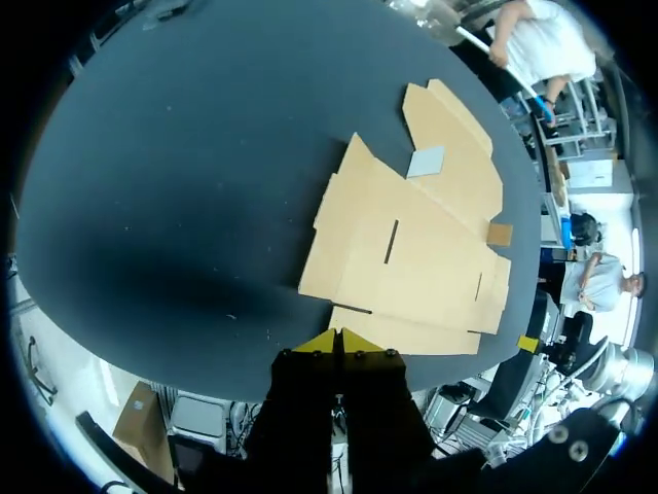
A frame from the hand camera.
How far away does the spot at pixel column 318, row 279 sit from the point where this was shot?
16.0 centimeters

Give me the depth of the spot at pixel column 223, row 346.
14.1 centimeters

What is the depth separation between the spot at pixel column 476, row 155 and the spot at pixel column 514, row 245, the farther of the two?
7.8 centimeters

How far does the camera sit from the spot at pixel column 189, row 116?
12.0 centimeters

Find the distance between the spot at pixel column 185, row 219 and the camera.
12.7 centimeters

what is distance of the spot at pixel column 258, row 152 to the camera
14.8 centimeters

